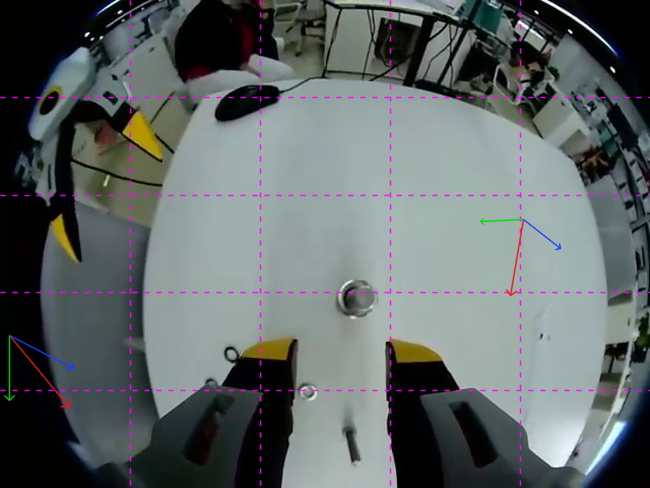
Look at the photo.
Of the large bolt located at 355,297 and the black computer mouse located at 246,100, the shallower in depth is the large bolt.
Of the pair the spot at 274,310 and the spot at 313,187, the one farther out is the spot at 313,187.
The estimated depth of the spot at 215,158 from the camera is 25 centimetres.
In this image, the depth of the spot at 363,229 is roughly 23 centimetres.
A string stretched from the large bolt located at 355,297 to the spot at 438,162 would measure 24 centimetres.
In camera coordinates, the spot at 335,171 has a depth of 25 centimetres.
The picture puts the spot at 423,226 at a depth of 23 centimetres.
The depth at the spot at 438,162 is 26 centimetres.
